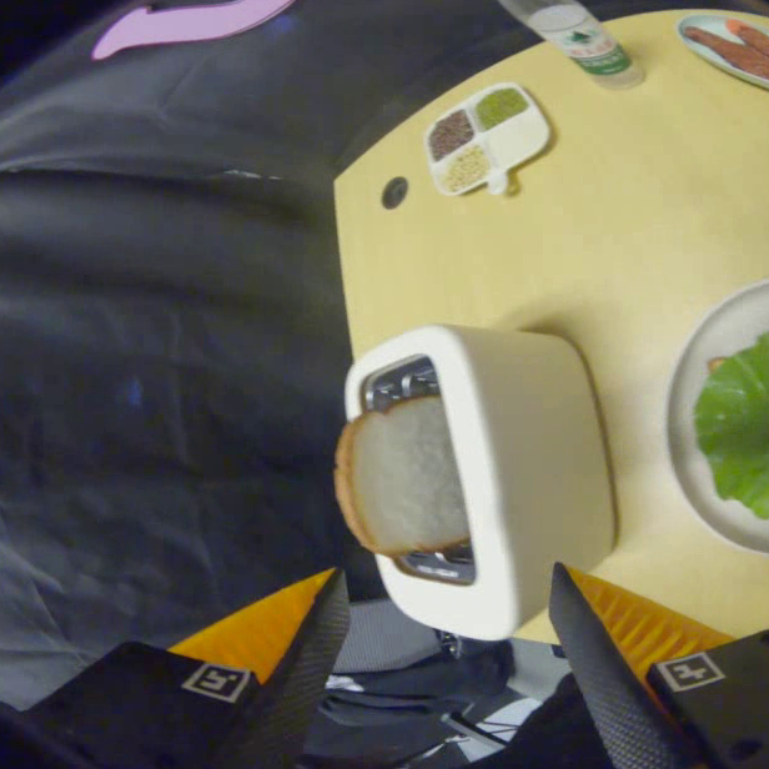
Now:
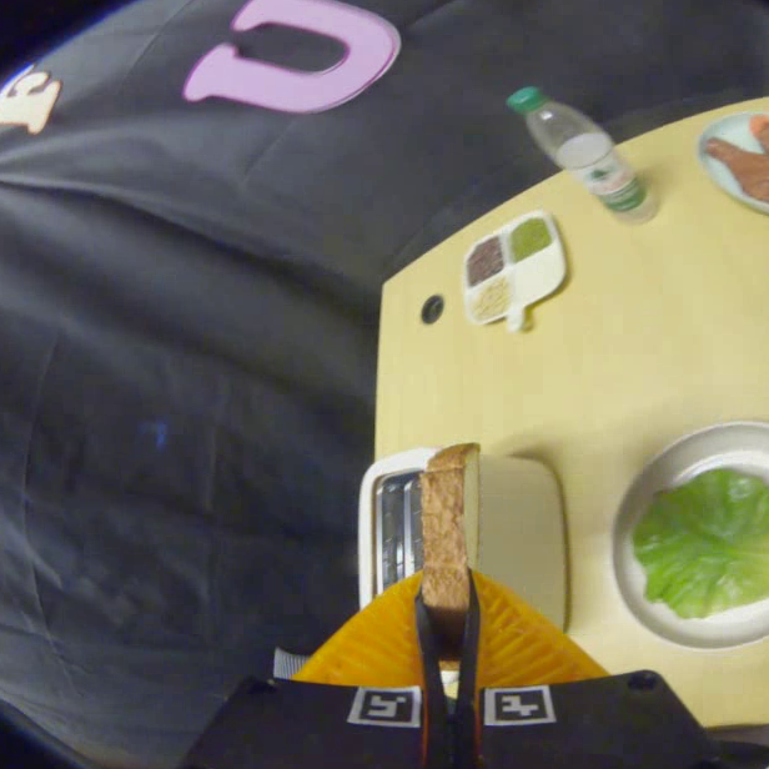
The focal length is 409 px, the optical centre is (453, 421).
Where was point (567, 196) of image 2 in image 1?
[537, 67]
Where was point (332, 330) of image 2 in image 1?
[284, 240]
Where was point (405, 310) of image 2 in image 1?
[363, 199]
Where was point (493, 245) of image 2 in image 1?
[457, 118]
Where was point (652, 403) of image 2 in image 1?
[682, 264]
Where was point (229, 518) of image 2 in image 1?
[210, 466]
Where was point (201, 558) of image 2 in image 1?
[192, 517]
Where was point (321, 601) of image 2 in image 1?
[327, 532]
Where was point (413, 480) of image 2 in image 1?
[411, 371]
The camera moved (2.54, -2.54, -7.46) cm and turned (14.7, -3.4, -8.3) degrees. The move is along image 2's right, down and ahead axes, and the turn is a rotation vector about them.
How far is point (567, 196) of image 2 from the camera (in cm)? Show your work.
Match in image 1: (537, 67)
Lens distortion: too large to triangulate
Estimated depth ≈ 49.1 cm
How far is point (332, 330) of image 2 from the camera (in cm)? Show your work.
Match in image 1: (284, 240)
Lens distortion: too large to triangulate
Estimated depth ≈ 83.5 cm
